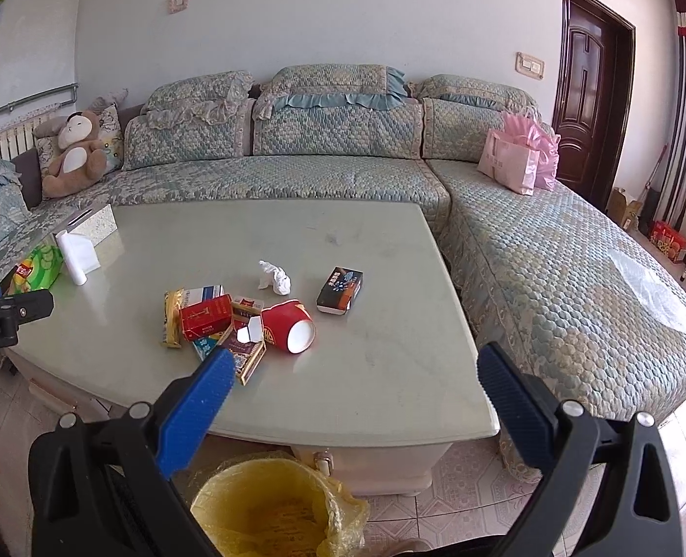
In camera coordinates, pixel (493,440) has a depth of 70.3 centimeters.
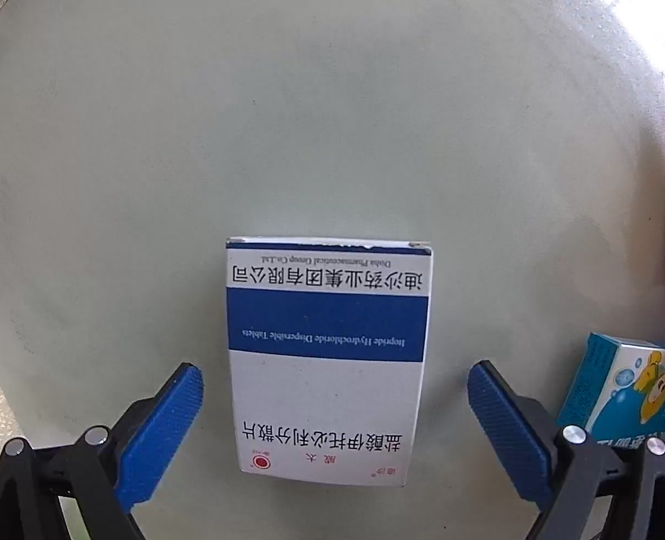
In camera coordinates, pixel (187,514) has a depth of 12.0 centimeters.
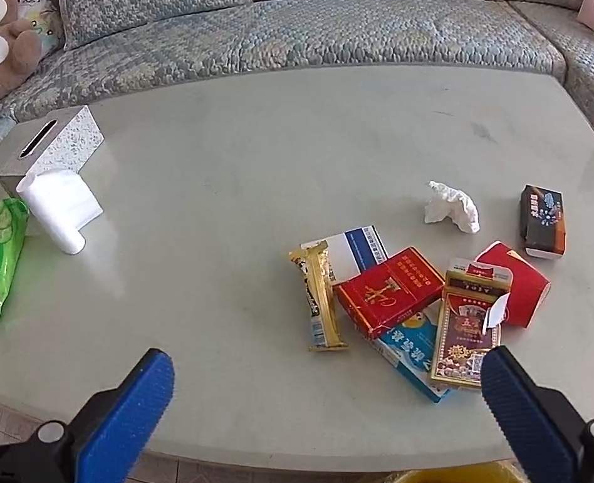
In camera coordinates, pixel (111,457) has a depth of 7.4 centimeters.
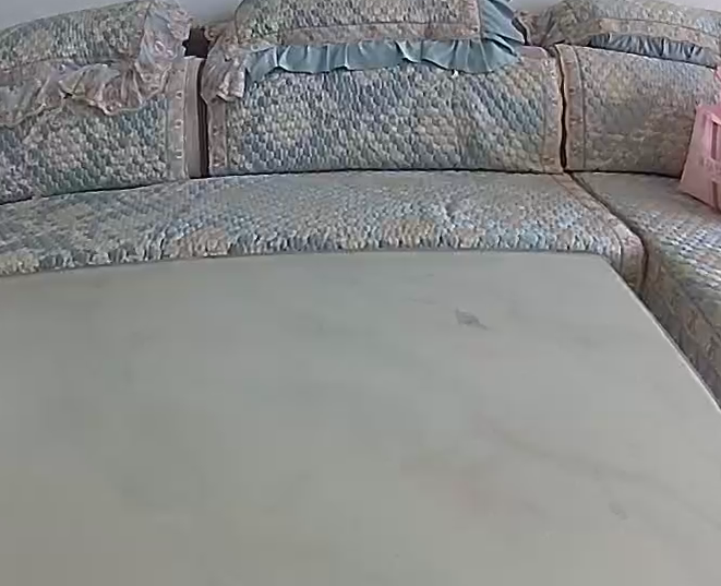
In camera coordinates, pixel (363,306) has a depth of 81.1 centimeters.
